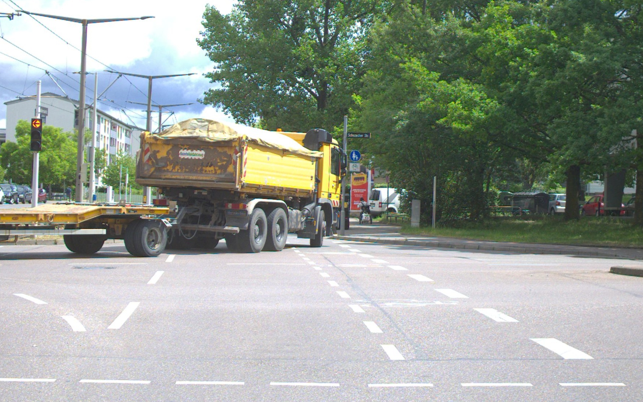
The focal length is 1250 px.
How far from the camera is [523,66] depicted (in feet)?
137

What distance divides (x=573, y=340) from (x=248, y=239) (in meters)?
17.2

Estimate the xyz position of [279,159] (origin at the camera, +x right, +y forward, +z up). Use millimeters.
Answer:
(-991, 29647, 968)

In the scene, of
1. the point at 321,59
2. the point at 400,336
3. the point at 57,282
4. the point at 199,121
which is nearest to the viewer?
the point at 400,336

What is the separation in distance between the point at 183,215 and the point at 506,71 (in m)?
19.0

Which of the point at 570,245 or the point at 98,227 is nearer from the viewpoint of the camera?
the point at 98,227

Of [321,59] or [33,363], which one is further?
[321,59]

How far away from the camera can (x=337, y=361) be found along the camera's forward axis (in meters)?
10.5

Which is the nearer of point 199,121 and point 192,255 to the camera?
point 192,255

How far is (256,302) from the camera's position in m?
15.8

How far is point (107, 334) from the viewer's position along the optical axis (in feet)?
39.4

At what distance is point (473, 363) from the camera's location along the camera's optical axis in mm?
10523

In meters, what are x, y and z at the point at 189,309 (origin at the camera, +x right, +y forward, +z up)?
(-1.55, 14.68, -1.26)

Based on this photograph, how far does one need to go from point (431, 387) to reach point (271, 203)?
21.5 meters

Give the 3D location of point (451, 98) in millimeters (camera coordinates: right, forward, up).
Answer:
(4384, 42295, 3455)

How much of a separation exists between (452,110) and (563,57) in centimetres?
470

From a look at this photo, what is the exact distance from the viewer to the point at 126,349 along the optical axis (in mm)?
10988

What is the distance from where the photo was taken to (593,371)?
1025cm

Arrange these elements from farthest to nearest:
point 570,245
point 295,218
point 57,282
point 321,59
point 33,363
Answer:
point 321,59 > point 570,245 > point 295,218 > point 57,282 > point 33,363

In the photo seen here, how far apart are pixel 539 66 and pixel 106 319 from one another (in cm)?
3039

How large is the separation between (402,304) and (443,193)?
3019cm

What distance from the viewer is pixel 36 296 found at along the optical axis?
52.9 feet

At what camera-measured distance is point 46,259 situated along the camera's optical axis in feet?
80.7
